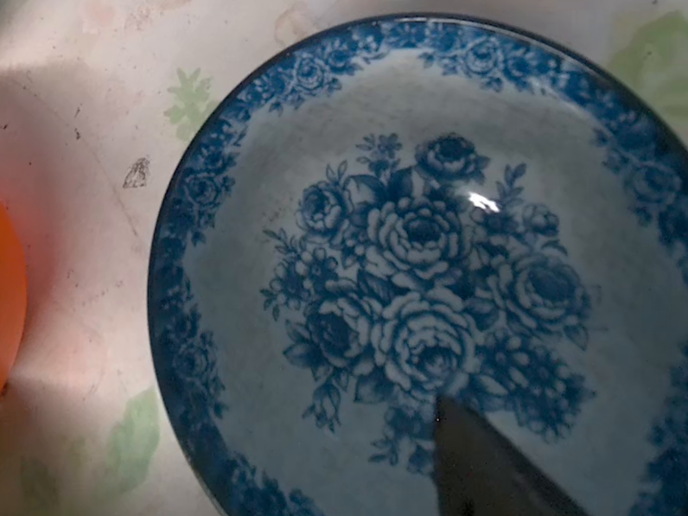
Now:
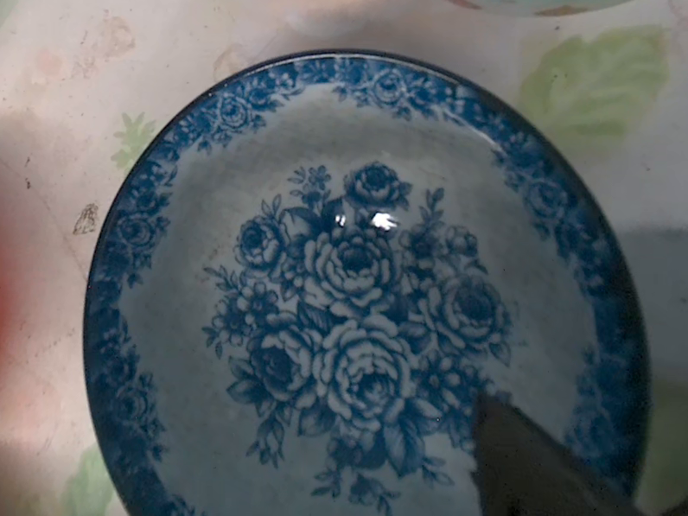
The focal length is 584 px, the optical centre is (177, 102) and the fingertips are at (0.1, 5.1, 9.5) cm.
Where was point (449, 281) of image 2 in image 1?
[523, 259]
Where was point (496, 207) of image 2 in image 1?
[587, 187]
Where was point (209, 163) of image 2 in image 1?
[278, 125]
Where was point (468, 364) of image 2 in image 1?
[539, 344]
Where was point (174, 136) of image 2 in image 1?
[247, 94]
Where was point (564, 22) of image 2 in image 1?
out of view
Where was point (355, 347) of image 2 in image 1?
[417, 318]
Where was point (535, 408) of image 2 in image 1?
[614, 394]
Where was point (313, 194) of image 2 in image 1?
[381, 163]
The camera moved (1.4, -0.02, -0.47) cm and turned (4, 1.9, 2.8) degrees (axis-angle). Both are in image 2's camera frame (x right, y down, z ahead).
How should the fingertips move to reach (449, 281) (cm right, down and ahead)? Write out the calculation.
Same point in image 1: (523, 259)
Lens distortion: small
With the camera's turn undone = (523, 259) rotated by (-4, -1.9, -2.8) degrees = (512, 283)
Shift in x = 512 - 449 = 63 px
Pixels from centre = 512 - 177 = 335 px
Depth = (focal length · move right - pixels from centre · move ahead) / shift = (584 · 1.4 - 335 · (-0.47)) / 63 = (817.6 - (-157.45)) / 63 = 975.05 / 63 = 15.5 cm
Right of the camera ≈ 7.2 cm
Down from the camera ≈ 4.4 cm
Offset = (right, down, depth) - fingertips = (7.2, 4.4, 15.5) - (0.1, 5.1, 9.5) = (7.1, -0.7, 6.0) cm
Between the fingers? no
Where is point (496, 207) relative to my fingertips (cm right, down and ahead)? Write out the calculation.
Same point in image 1: (587, 187)
Lens distortion: small
With the camera's turn undone = (587, 187) rotated by (-4, -1.9, -2.8) degrees = (568, 207)
Shift in x = 568 - 496 = 72 px
Pixels from centre = 568 - 177 = 391 px
Depth = (focal length · move right - pixels from centre · move ahead) / shift = (584 · 1.4 - 391 · (-0.47)) / 72 = (817.6 - (-183.77)) / 72 = 1001.37 / 72 = 13.9 cm
Right of the camera ≈ 7.6 cm
Down from the camera ≈ 2.3 cm
Offset = (right, down, depth) - fingertips = (7.6, 2.3, 13.9) - (0.1, 5.1, 9.5) = (7.5, -2.8, 4.4) cm
Between the fingers? no
